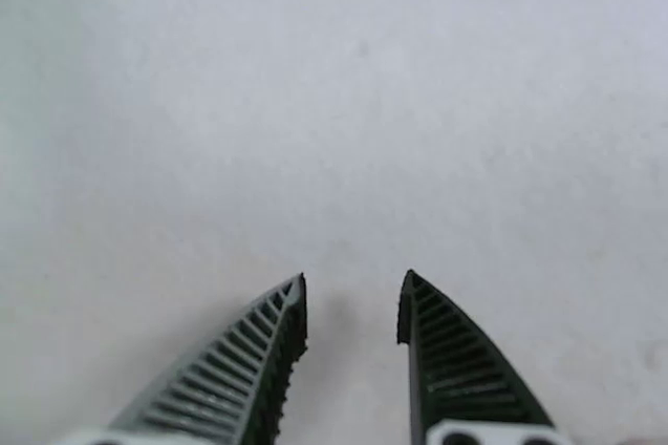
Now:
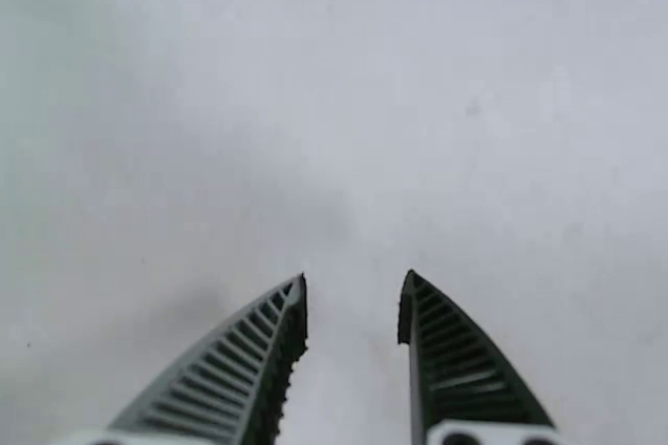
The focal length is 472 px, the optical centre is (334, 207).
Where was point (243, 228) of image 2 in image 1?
[147, 231]
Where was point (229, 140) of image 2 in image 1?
[115, 144]
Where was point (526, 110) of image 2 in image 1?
[422, 47]
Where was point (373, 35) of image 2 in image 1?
[245, 4]
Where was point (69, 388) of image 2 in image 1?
[7, 425]
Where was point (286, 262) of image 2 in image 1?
[198, 257]
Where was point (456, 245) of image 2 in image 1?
[373, 203]
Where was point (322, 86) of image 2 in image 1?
[201, 69]
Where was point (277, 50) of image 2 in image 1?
[147, 42]
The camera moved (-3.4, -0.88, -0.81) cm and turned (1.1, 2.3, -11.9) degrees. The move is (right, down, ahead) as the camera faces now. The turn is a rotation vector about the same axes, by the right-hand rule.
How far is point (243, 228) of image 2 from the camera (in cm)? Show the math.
In image 1: (147, 231)
Lens distortion: small
Without the rotation = (147, 231) rotated by (-1.1, -2.3, 11.9) degrees = (123, 199)
Disparity in x = 123 − 243 = -120 px
Pixels from centre = 123 − 334 = -211 px
Depth = (focal length × move right − pixels from centre × move ahead) ÷ disparity = (472 × (-3.4) − (-211) × (-0.81)) ÷ (-120) = (-1604.8 − 170.91) ÷ (-120) = -1775.71 ÷ (-120) = 14.8 cm
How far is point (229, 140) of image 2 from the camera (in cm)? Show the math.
In image 1: (115, 144)
Lens distortion: small
Without the rotation = (115, 144) rotated by (-1.1, -2.3, 11.9) degrees = (110, 106)
Disparity in x = 110 − 229 = -119 px
Pixels from centre = 110 − 334 = -224 px
Depth = (focal length × move right − pixels from centre × move ahead) ÷ disparity = (472 × (-3.4) − (-224) × (-0.81)) ÷ (-119) = (-1604.8 − 181.44) ÷ (-119) = -1786.24 ÷ (-119) = 15.0 cm
